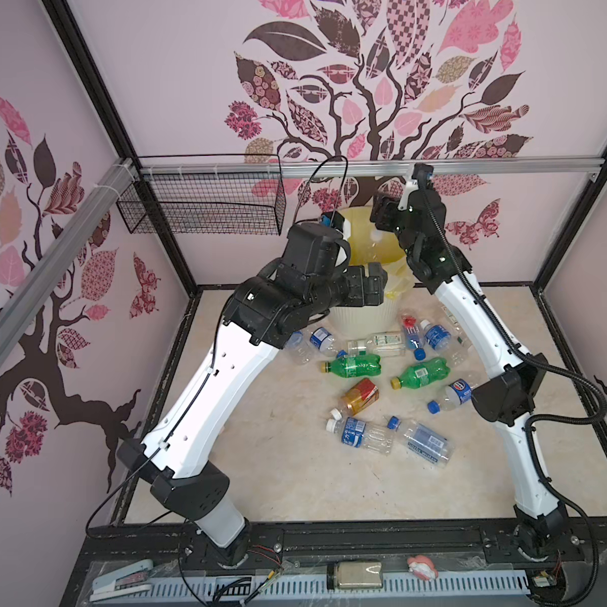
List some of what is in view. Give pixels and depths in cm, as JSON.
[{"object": "beige rectangular box", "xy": [350, 575], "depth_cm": 69.0}, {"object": "black wire basket", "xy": [205, 196], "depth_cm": 96.2}, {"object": "pink white small toy", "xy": [422, 566], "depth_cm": 68.4}]
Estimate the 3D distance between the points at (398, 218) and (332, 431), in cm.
51.1
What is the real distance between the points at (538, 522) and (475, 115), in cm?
87.2
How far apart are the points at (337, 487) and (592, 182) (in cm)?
101.1
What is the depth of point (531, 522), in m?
0.66
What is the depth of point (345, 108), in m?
0.85
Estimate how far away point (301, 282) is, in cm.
45.5
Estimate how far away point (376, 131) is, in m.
0.90
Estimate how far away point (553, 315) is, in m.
1.22
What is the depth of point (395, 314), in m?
1.11
